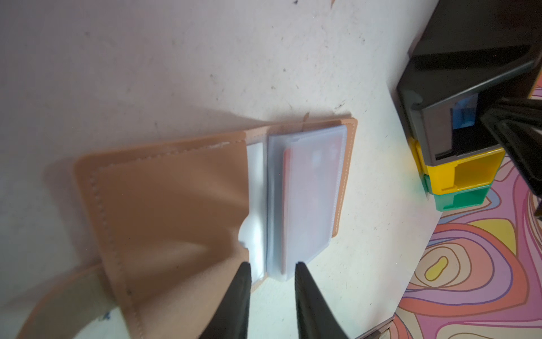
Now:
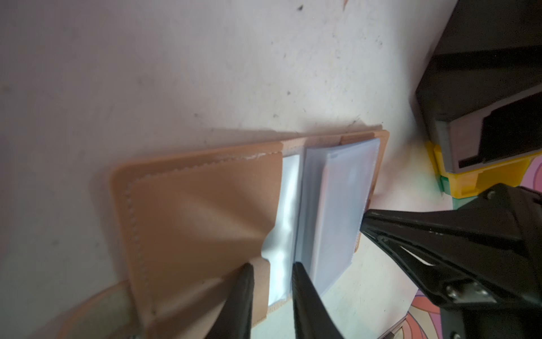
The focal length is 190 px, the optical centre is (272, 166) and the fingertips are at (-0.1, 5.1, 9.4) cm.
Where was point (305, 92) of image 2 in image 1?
[297, 71]
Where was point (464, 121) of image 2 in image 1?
[435, 112]
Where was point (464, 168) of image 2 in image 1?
[440, 160]
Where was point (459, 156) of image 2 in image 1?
[436, 150]
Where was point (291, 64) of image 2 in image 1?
[287, 46]
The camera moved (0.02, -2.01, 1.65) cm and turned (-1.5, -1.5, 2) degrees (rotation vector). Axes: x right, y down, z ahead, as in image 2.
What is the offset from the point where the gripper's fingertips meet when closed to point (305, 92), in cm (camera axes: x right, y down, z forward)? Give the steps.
Match in image 1: (297, 71)
Lens distortion: small, but non-square pixels can throw off triangulation
Depth by eye ≈ 8.4 cm
Right of the camera ≈ 1.4 cm
Down from the camera ≈ -3.1 cm
From the fingertips = (right, down, depth) - fingertips = (1.4, -3.1, 8.4) - (-0.1, 5.1, 9.4) = (1.5, -8.2, -1.0) cm
Between the fingers? no
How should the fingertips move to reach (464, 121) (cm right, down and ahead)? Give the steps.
Match in image 1: (435, 112)
Lens distortion: small
Corrected for the turn = (435, 112) rotated by (1.5, 1.5, -2) degrees = (443, 99)
Parallax in y = 99 - 121 = -22 px
Pixels from centre = 99 - 166 = -67 px
Depth = (focal length · move down - pixels from centre · move ahead) / parallax = (190 · (-2.01) - (-67) · 1.65) / (-22) = (-381.9 - (-110.55)) / (-22) = -271.35 / (-22) = 12.3 cm
Right of the camera ≈ 12.5 cm
Down from the camera ≈ -2.7 cm
From the fingertips = (right, down, depth) - fingertips = (12.5, -2.7, 12.3) - (-0.1, 5.1, 9.4) = (12.6, -7.8, 2.9) cm
Between the fingers? no
